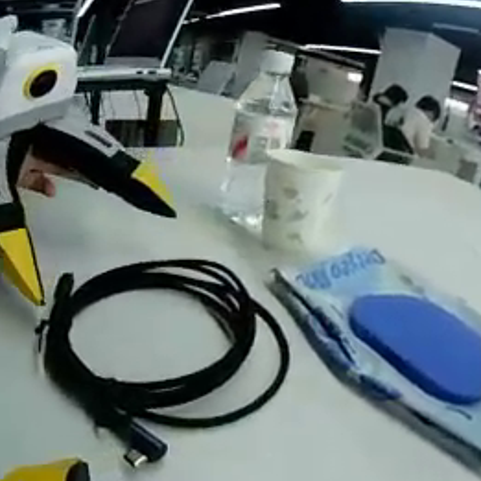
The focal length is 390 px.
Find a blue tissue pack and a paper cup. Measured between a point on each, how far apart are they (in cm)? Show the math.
Blue tissue pack: at (421, 352), depth ≈ 23.4 cm
Paper cup: at (301, 177), depth ≈ 31.1 cm
Gap across the image ≈ 15.1 cm
Depth gap = 31.1 − 23.4 = 7.7 cm
Total distance = √(gap across the image² + depth gap²) = √(15.1² + 7.7²) = 16.9 cm
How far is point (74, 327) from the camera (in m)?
0.211
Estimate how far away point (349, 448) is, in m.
0.178
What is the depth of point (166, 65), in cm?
60.5
